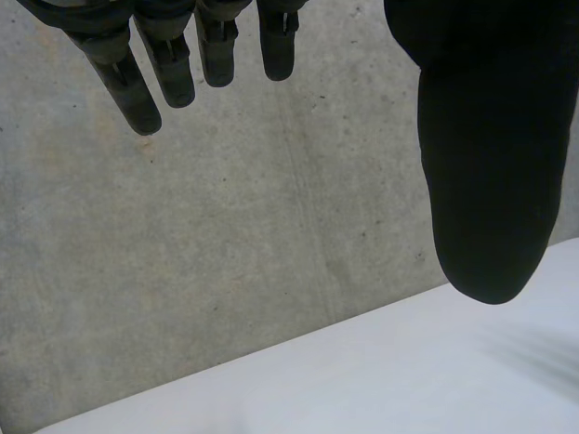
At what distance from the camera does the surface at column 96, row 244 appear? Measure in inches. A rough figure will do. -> Around 23 inches.
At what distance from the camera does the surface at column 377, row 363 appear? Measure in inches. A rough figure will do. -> Around 22 inches.
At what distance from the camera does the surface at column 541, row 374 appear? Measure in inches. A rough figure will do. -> Around 19 inches.
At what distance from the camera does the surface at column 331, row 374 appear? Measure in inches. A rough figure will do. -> Around 22 inches.
